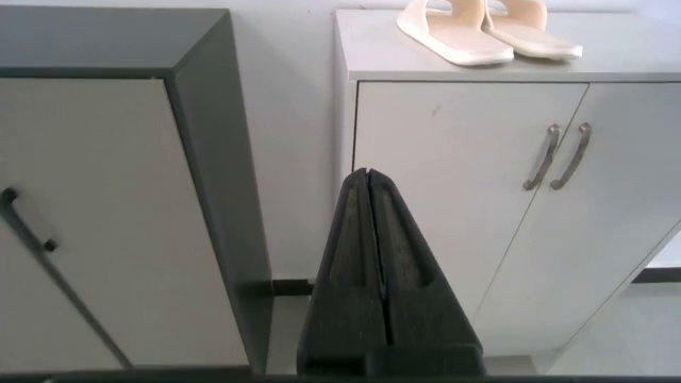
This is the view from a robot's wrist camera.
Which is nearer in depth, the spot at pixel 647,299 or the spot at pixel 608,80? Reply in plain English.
The spot at pixel 608,80, it seems.

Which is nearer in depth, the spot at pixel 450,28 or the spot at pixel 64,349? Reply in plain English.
The spot at pixel 450,28, it seems.

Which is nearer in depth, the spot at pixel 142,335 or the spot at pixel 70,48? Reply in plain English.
The spot at pixel 70,48, it seems.

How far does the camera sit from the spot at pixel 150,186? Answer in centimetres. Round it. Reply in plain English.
44 centimeters or so.

